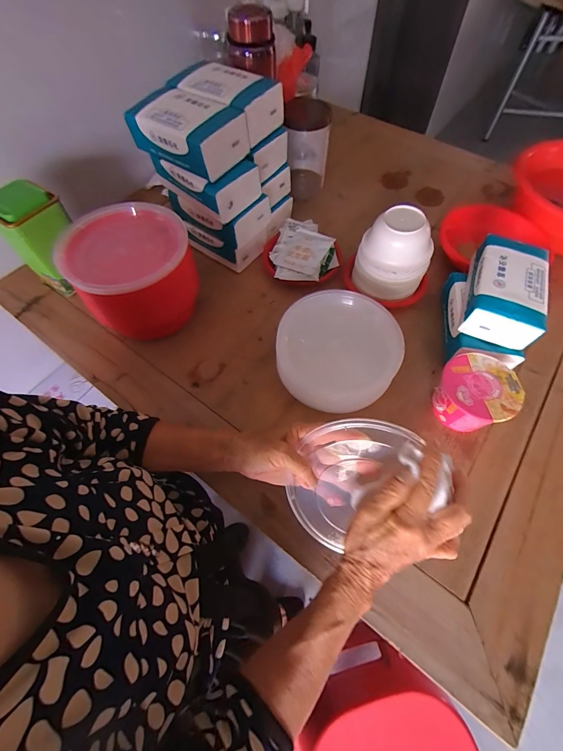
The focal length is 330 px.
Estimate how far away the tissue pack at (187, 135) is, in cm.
48.0
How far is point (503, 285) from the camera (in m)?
0.449
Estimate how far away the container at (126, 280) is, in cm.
50.4
